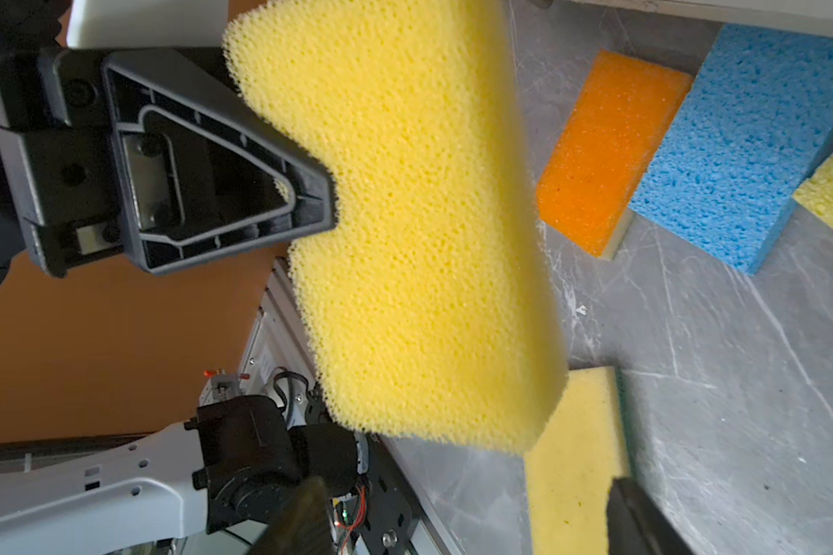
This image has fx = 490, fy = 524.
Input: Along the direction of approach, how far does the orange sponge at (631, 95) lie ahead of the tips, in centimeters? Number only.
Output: 24.4
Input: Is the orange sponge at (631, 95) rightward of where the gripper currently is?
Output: yes
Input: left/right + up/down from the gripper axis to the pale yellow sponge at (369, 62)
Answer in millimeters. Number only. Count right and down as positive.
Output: (-21, -68)
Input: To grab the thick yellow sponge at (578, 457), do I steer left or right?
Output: right
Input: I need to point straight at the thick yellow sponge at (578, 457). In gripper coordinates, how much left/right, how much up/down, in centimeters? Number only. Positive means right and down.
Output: (6.8, 15.9)
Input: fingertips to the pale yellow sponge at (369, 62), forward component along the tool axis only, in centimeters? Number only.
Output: 5.5
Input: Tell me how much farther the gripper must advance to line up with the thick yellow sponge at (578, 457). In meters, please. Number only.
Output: 0.138
